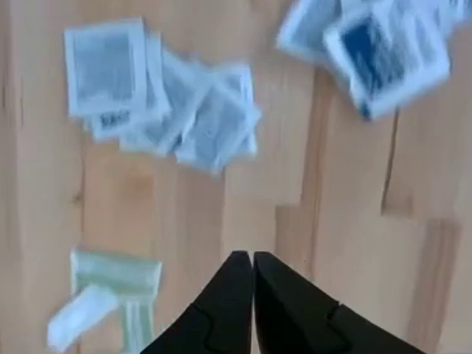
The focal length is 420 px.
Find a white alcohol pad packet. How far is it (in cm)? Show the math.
Location: (103, 45)
Endpoints: (103, 23), (109, 111)
Apparent size = √((109 - 103)² + (111 - 23)²) = 88 px
True size ≈ 4.9 cm
Distance from the camera = focal length × true size / apparent size = 420 × 4.9 / 88 = 23.4 cm
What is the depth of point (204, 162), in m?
0.24
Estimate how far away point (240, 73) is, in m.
0.23
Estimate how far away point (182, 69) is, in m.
0.23
